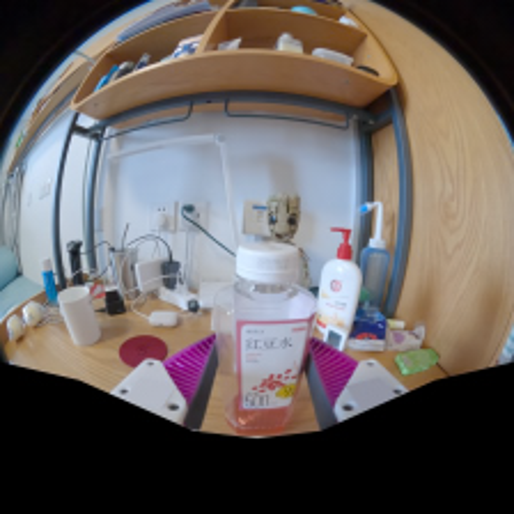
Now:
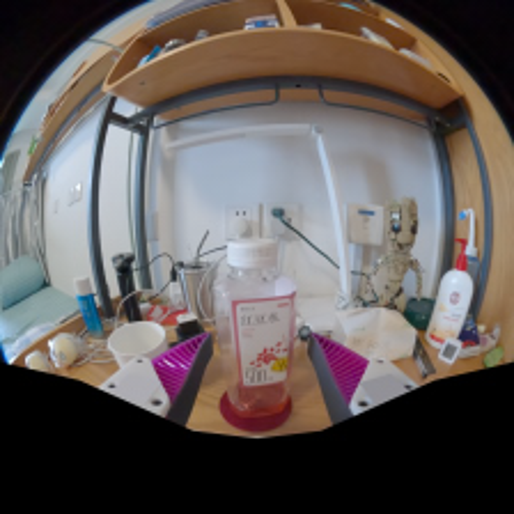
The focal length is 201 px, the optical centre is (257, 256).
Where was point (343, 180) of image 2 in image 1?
[247, 180]
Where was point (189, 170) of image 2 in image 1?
[127, 173]
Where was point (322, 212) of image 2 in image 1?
[226, 208]
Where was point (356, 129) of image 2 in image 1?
[268, 134]
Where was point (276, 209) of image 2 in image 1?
[186, 206]
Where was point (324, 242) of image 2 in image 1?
[227, 233]
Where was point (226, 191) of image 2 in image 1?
[152, 191]
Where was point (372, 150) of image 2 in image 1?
[281, 152]
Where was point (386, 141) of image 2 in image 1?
[298, 142]
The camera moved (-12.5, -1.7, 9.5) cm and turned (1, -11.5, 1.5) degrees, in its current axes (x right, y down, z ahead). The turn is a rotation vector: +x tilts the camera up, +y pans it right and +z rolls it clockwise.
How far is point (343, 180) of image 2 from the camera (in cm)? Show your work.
Same point in image 1: (247, 180)
Lens distortion: too large to triangulate
Estimated depth: about 40.2 cm
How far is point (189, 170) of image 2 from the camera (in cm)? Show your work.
Same point in image 1: (127, 173)
Lens distortion: too large to triangulate
Estimated depth: about 45.7 cm
